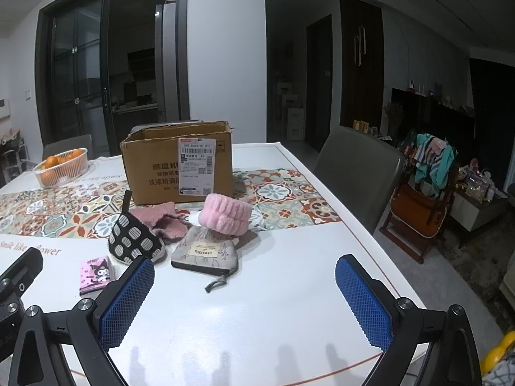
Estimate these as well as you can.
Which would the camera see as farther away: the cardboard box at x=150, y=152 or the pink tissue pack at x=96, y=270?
The cardboard box.

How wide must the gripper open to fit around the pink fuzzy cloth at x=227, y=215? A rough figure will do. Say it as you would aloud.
Five centimetres.

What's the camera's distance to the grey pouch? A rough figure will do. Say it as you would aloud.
Thirty-one centimetres.

